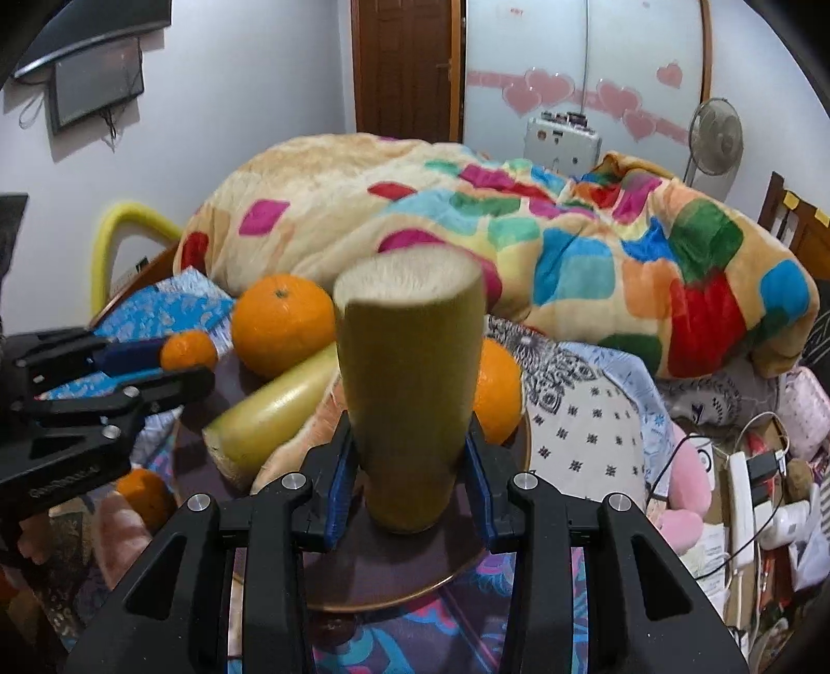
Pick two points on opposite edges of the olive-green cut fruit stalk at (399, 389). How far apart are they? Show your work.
Physical size ~ 3.3 cm
Edge pixels: (344, 392), (476, 386)
Size in the image = sqrt((476 - 344)**2 + (392 - 386)**2) = 132 px
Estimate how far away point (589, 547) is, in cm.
6.0
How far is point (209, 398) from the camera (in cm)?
17.0
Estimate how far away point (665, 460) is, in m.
0.27
